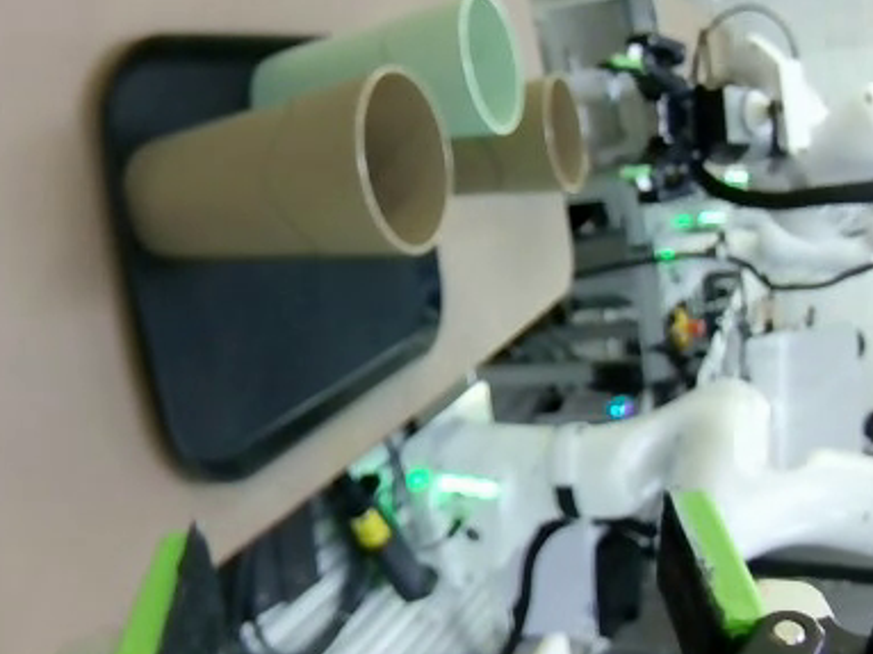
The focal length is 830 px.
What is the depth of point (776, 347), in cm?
240.0
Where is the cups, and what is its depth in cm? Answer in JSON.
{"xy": [302, 190], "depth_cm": 36.2}
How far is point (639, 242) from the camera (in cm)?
229.2
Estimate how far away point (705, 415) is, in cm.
83.0
